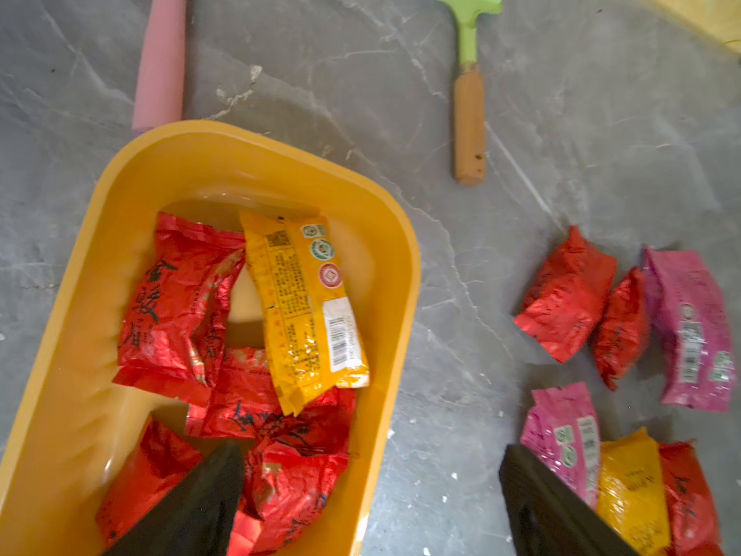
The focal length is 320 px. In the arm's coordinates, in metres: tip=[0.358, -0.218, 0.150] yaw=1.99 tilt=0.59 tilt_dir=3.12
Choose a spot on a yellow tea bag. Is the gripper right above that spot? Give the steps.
Yellow tea bag: pixel (317, 359)
Spot straight below the gripper: (321, 384)
Gap right in the image ≈ -0.003 m
Gap up in the image ≈ 0.015 m
Image right, in the arm's axes = (cos(yaw), sin(yaw)) = (cos(1.99), sin(1.99)) = (-0.407, 0.913)
Image up, in the arm's axes = (-sin(yaw), cos(yaw)) = (-0.913, -0.407)
Move = gap right × image right + gap up × image up = -0.003 × (-0.407, 0.913) + 0.015 × (-0.913, -0.407) = (-0.012, -0.009) m
Goal = tip + move = (0.358, -0.218) + (-0.012, -0.009) = (0.346, -0.227) m
Length of the move = √((-0.012)² + (-0.009)²) = 0.015 m
Lined up (within 0.02 m)? 0.015 < 0.02, so yes
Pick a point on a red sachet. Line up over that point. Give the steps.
Red sachet: pixel (567, 293)
Spot straight below the gripper: (321, 384)
Gap right in the image ≈ 0.195 m
Gap up in the image ≈ 0.050 m
Image right, in the arm's axes = (cos(yaw), sin(yaw)) = (cos(1.99), sin(1.99)) = (-0.407, 0.913)
Image up, in the arm's axes = (-sin(yaw), cos(yaw)) = (-0.913, -0.407)
Move = gap right × image right + gap up × image up = 0.195 × (-0.407, 0.913) + 0.050 × (-0.913, -0.407) = (-0.125, 0.158) m
Goal = tip + move = (0.358, -0.218) + (-0.125, 0.158) = (0.233, -0.060) m
Length of the move = √((-0.125)² + 0.158²) = 0.201 m
Lined up before moving (within 0.02 m)? 0.201 ≥ 0.02, so no
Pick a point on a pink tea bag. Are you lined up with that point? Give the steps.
Pink tea bag: pixel (685, 301)
Spot straight below the gripper: (321, 384)
Gap right in the image ≈ 0.324 m
Gap up in the image ≈ 0.043 m
Image right, in the arm's axes = (cos(yaw), sin(yaw)) = (cos(1.99), sin(1.99)) = (-0.407, 0.913)
Image up, in the arm's axes = (-sin(yaw), cos(yaw)) = (-0.913, -0.407)
Move = gap right × image right + gap up × image up = 0.324 × (-0.407, 0.913) + 0.043 × (-0.913, -0.407) = (-0.171, 0.278) m
Goal = tip + move = (0.358, -0.218) + (-0.171, 0.278) = (0.187, 0.060) m
Length of the move = √((-0.171)² + 0.278²) = 0.326 m
Lined up (within 0.02 m)? 0.326 ≥ 0.02, so no
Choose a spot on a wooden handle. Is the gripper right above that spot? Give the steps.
Wooden handle: pixel (467, 89)
Spot straight below the gripper: (321, 384)
Gap right in the image ≈ 0.117 m
Gap up in the image ≈ 0.200 m
Image right, in the arm's axes = (cos(yaw), sin(yaw)) = (cos(1.99), sin(1.99)) = (-0.407, 0.913)
Image up, in the arm's axes = (-sin(yaw), cos(yaw)) = (-0.913, -0.407)
Move = gap right × image right + gap up × image up = 0.117 × (-0.407, 0.913) + 0.200 × (-0.913, -0.407) = (-0.230, 0.025) m
Goal = tip + move = (0.358, -0.218) + (-0.230, 0.025) = (0.128, -0.193) m
Length of the move = √((-0.230)² + 0.025²) = 0.231 m
Lined up (within 0.02 m)? 0.231 ≥ 0.02, so no
